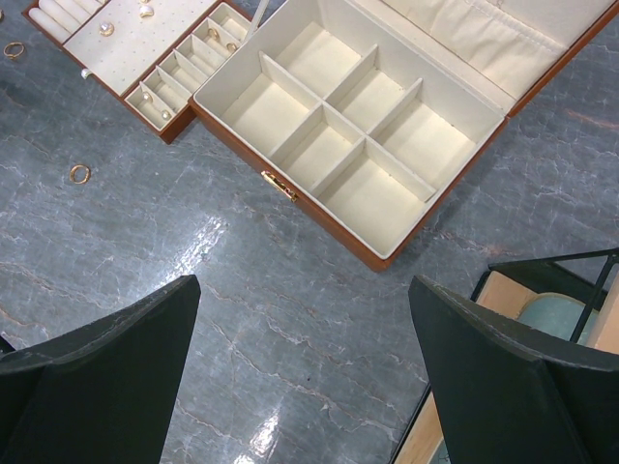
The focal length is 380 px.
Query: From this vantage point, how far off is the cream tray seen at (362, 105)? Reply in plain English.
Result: Close to 39.0 centimeters.
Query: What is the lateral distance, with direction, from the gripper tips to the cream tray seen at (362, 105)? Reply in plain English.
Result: Maybe 6.0 centimeters to the right.
